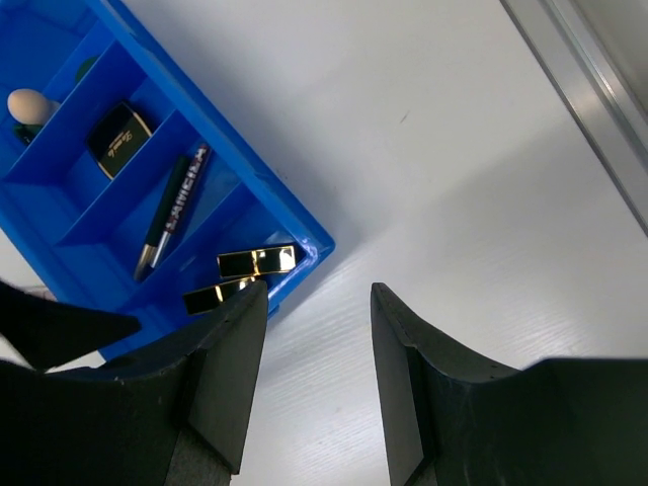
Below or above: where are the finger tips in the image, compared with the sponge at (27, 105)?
Below.
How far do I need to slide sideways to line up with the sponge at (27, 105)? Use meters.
Left: 0.276 m.
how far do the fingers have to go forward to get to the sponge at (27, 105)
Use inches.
9.6 in.
